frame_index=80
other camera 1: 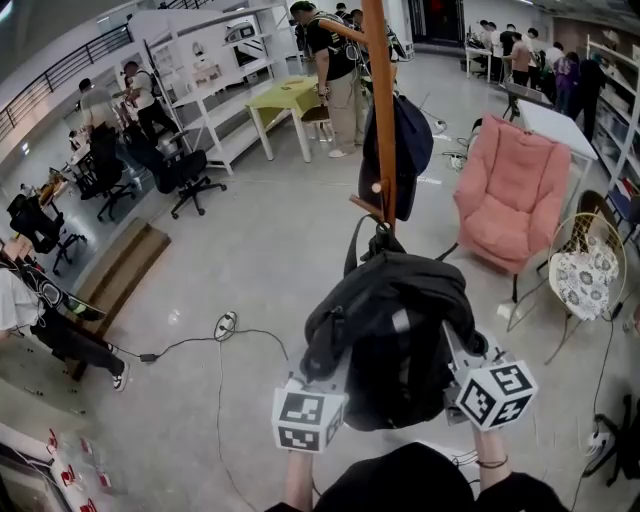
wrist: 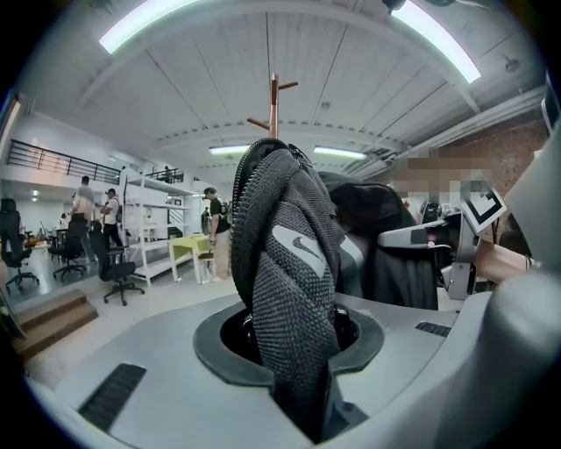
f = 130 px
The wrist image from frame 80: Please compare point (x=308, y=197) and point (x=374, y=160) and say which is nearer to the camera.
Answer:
point (x=308, y=197)
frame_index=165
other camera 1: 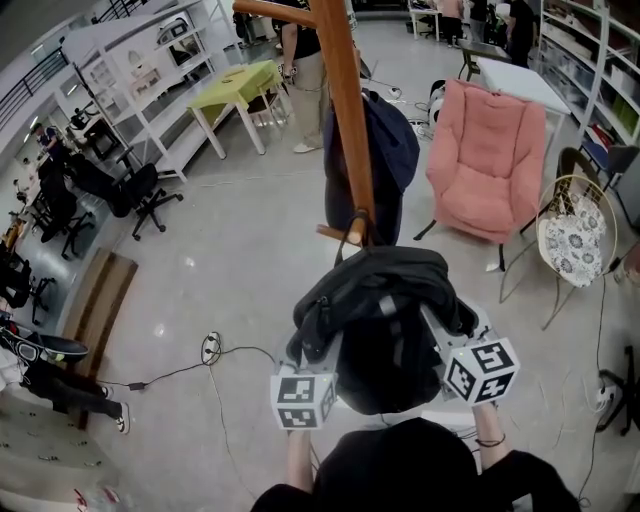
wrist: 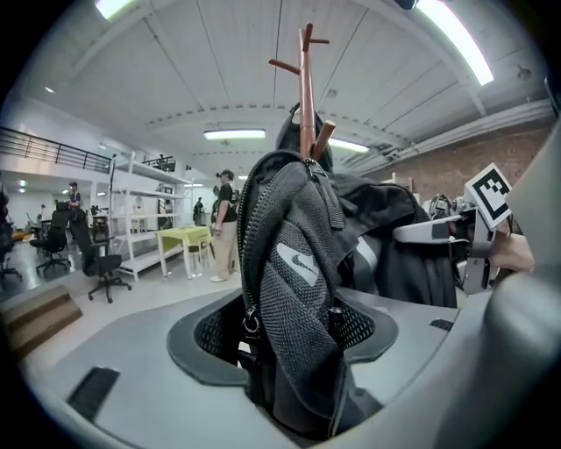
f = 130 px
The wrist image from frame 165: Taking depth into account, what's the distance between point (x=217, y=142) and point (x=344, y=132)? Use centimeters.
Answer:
298
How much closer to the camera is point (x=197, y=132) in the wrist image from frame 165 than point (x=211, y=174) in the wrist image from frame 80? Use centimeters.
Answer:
164
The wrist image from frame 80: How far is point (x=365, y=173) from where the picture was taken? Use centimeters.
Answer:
373
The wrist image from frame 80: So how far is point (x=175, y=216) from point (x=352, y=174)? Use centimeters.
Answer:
569
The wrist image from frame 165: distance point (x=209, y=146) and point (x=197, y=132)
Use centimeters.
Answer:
70
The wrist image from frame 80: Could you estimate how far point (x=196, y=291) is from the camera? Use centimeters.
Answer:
179
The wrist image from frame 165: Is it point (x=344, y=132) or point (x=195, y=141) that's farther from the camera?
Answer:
point (x=195, y=141)
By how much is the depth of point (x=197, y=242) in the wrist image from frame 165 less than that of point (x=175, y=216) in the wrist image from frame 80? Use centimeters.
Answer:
138
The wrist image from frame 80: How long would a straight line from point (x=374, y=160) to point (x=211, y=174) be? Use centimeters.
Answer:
487
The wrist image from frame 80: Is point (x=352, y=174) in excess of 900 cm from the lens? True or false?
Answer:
false
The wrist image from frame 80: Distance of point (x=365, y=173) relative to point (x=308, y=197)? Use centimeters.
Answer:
482
